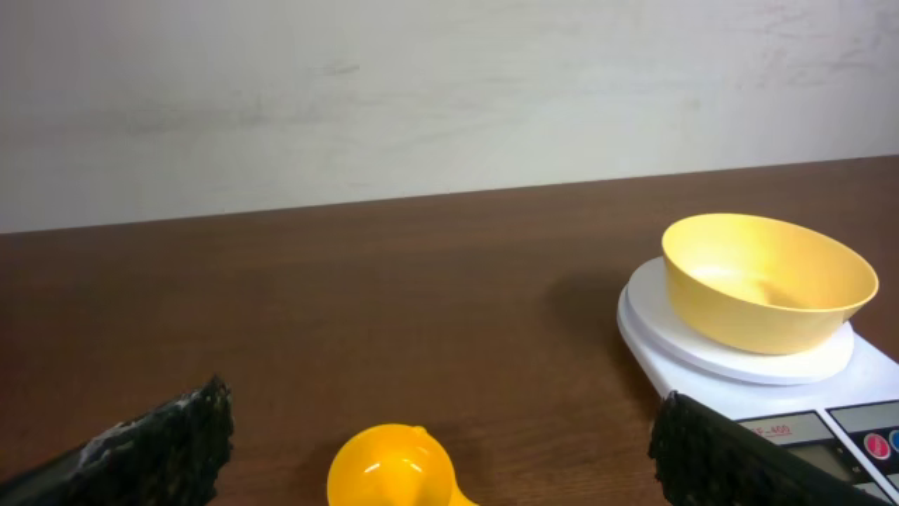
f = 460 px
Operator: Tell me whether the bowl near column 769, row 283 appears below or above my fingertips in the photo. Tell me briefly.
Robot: In the photo, the bowl near column 769, row 283 is above the fingertips.
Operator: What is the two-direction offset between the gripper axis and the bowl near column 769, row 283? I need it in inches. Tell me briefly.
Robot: It's 9.4in to the right and 3.8in down.
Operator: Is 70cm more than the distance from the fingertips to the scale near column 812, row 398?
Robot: Yes
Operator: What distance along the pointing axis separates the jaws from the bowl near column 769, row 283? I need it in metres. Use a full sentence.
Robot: Moving straight along its axis, the tool tip reaches the level of the bowl near column 769, row 283 after 0.224m.
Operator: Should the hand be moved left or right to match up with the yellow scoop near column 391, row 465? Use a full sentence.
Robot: Relative to the end effector, the yellow scoop near column 391, row 465 falls on the left.
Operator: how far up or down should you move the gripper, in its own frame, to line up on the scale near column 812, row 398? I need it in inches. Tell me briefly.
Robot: It's 4.9in down in the gripper's frame.
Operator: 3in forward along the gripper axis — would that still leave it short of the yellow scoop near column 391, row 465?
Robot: Yes
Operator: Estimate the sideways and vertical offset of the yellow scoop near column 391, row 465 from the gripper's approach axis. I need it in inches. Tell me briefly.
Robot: Go 1.3in to the left and 5.7in down.
